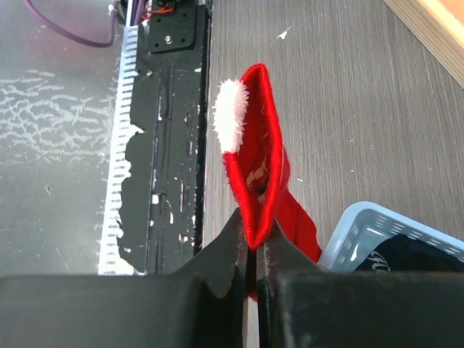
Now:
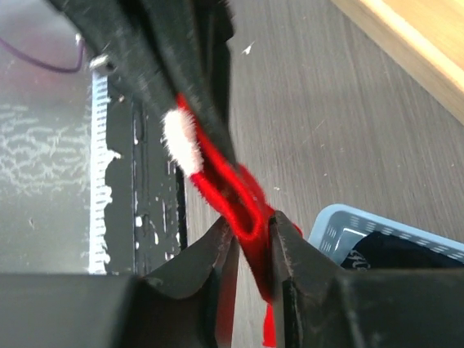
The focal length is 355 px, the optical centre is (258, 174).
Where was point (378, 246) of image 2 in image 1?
[402, 249]
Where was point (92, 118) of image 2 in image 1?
[118, 91]
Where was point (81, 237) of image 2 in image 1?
[96, 209]
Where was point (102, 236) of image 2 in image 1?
[117, 210]
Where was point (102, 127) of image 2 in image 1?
[127, 100]
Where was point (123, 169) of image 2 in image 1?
[144, 145]
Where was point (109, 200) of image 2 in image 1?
[128, 175]
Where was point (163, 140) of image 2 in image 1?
[188, 120]
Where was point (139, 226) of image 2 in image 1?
[155, 204]
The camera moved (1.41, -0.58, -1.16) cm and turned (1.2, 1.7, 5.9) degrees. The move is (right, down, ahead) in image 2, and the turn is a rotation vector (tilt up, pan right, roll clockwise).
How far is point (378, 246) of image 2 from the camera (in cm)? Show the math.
Same point in image 1: (402, 249)
Lens distortion: small
Without the rotation = (402, 249) rotated by (-1.2, -1.7, -5.9) degrees = (398, 241)
Shift in x = 398 − 378 = 20 px
Pixels from centre = 398 − 258 = 140 px
Depth = (focal length × move right − pixels from centre × move ahead) / shift = (355 × 1.41 − 140 × (-1.16)) / 20 = (500.55 − (-162.4)) / 20 = 662.95 / 20 = 33.1 cm
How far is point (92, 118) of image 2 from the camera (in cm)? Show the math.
Same point in image 1: (118, 91)
Lens distortion: small
Without the rotation = (118, 91) rotated by (-1.2, -1.7, -5.9) degrees = (99, 113)
Shift in x = 99 − 92 = 7 px, too small to triangulate
Depth by eye ≈ 50.1 cm
